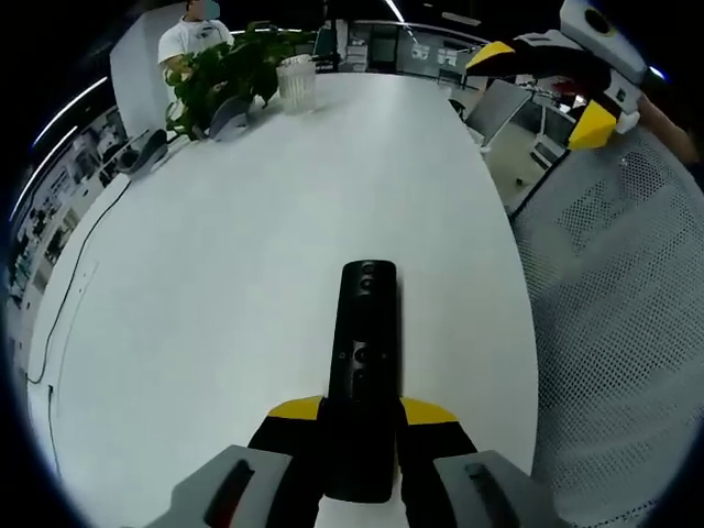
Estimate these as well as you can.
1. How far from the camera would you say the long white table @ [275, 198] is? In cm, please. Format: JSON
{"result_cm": 23}
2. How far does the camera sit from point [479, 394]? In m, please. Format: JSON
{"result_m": 0.13}
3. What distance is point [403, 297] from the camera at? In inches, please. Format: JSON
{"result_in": 7}
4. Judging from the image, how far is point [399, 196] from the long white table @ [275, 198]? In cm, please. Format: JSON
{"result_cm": 14}
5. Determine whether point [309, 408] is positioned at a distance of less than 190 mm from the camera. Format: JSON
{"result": true}
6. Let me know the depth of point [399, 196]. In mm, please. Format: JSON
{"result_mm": 235}
